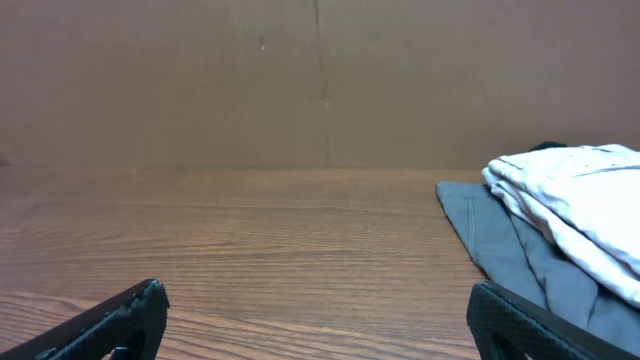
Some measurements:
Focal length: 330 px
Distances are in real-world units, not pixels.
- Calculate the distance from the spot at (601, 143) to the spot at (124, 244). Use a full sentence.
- The spot at (124, 244) lies at a distance from the spot at (601, 143) of about 0.774 m.
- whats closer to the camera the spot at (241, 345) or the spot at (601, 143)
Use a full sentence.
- In the comparison between the spot at (241, 345) and the spot at (601, 143), the closer to the camera is the spot at (241, 345).
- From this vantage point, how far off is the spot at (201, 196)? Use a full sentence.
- From where the picture was taken, the spot at (201, 196) is about 0.583 m away.
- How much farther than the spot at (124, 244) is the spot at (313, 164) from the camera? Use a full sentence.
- The distance from the camera to the spot at (313, 164) exceeds that to the spot at (124, 244) by 0.194 m.
